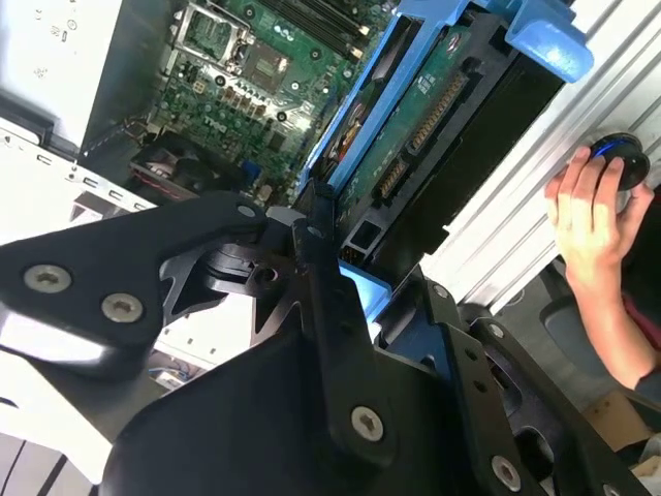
What is the depth value of the spot at pixel (466, 245), in centimetres? Number only.
55.9
What's the range from the camera to the spot at pixel (369, 22), in centimetres? Number only.
39.9
So how far away from us is the spot at pixel (541, 289) in this picture, in centimetres? Number only.
163.1
distance from camera to the spot at pixel (449, 369), in centimetres? Number only.
8.8
